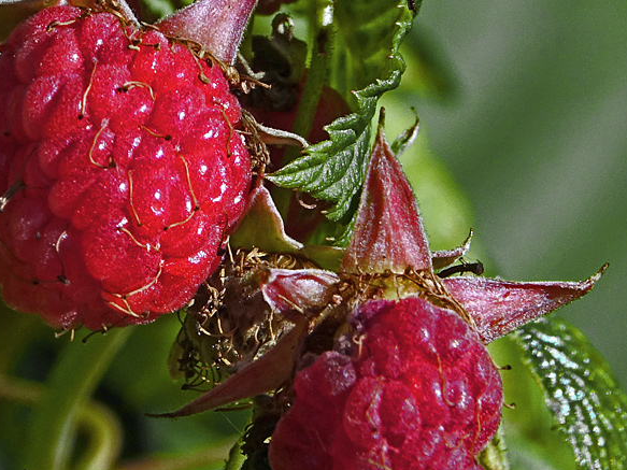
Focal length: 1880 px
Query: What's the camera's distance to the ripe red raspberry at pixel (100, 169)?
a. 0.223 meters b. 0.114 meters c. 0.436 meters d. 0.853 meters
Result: b
